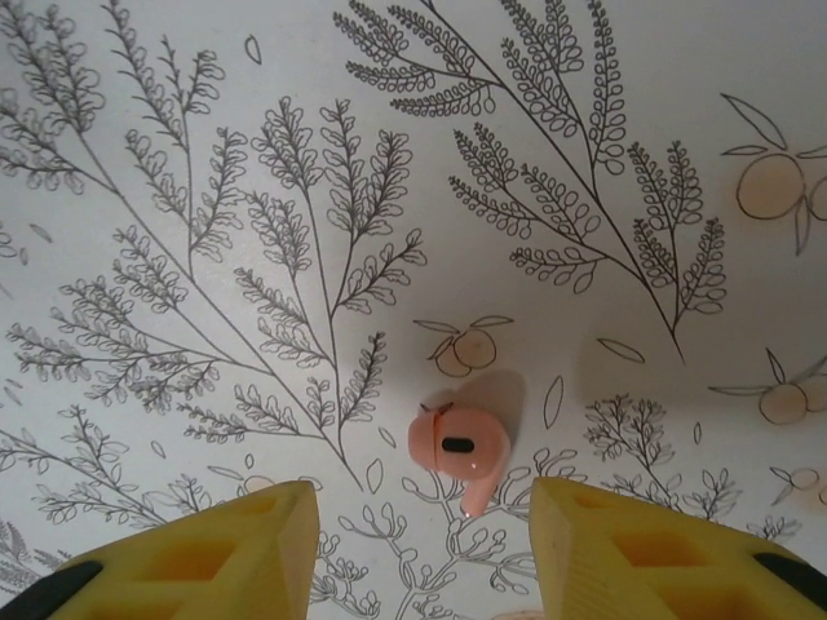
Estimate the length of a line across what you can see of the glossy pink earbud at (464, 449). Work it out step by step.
Actual span ≈ 1.6 cm
Edges: (443, 471), (496, 419)
Apparent span = √((496 − 443)² + (471 − 419)²) = 74 px
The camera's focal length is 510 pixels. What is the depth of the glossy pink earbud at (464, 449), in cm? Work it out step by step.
Distance = focal length × actual span / apparent span = 510 × 1.6 / 74 = 11.0 cm
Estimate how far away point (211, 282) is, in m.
0.10
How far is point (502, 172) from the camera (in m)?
0.09
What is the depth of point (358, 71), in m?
0.08
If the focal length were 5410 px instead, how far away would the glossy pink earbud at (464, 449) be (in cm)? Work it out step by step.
Distance = focal length × actual span / apparent span = 5410 × 1.6 / 74 = 117.0 cm
